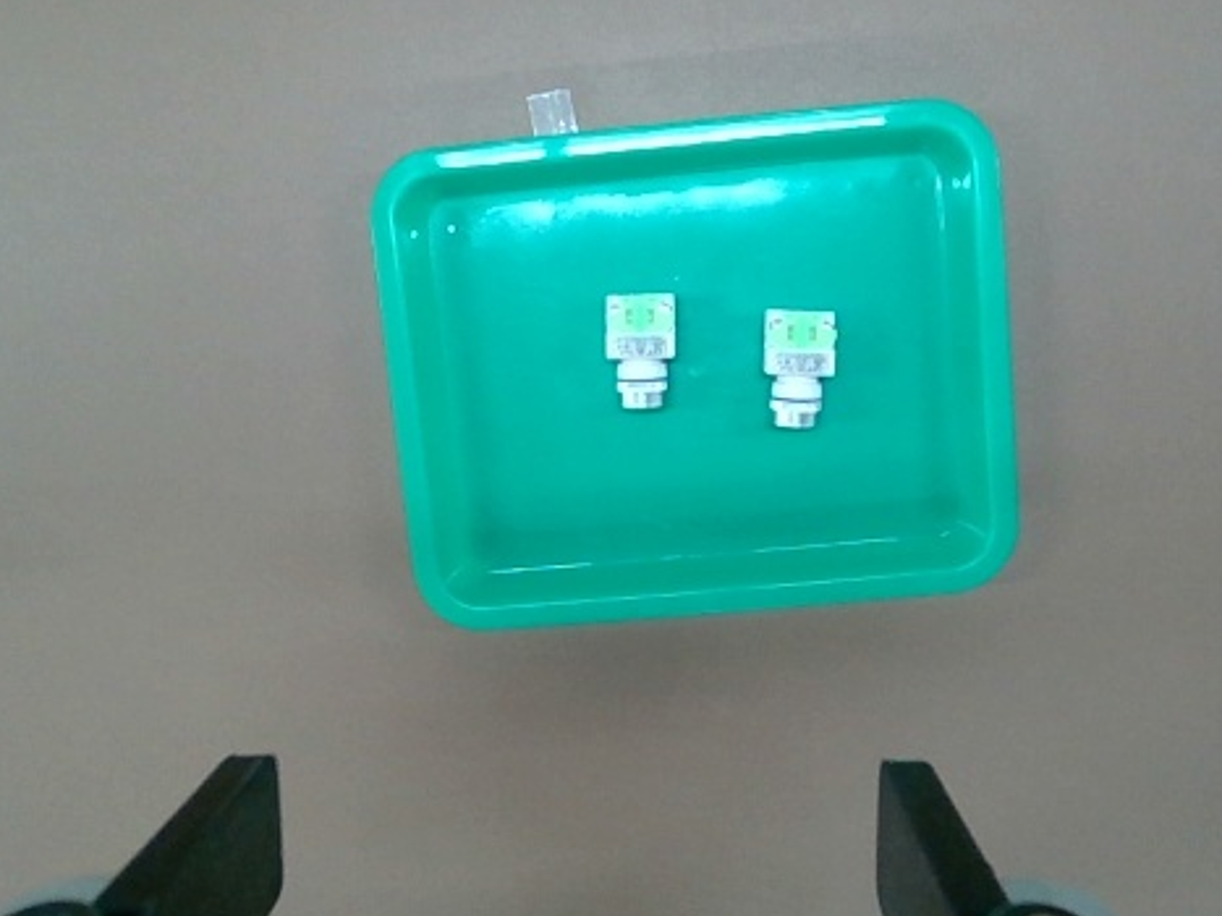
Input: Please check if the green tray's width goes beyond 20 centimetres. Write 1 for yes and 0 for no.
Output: 1
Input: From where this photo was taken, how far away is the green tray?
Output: 58.3 centimetres.
